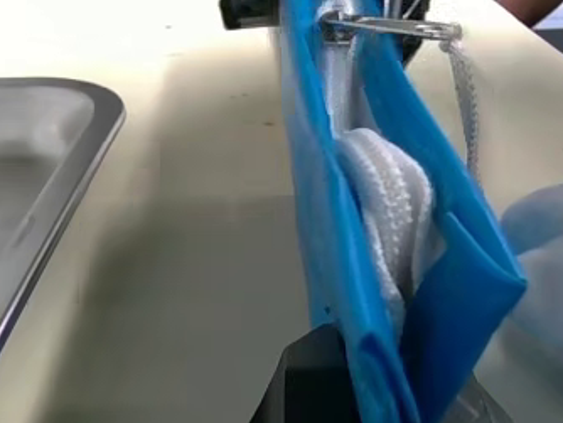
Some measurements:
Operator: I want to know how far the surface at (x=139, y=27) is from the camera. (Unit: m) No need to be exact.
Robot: 0.45 m
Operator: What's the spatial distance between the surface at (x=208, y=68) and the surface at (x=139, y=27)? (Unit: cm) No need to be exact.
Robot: 10 cm
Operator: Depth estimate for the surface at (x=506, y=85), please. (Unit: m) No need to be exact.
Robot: 0.34 m
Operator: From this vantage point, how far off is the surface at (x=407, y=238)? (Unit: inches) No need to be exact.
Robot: 3 in
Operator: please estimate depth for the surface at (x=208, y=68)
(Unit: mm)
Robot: 369 mm
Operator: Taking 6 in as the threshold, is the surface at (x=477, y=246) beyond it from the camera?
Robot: No
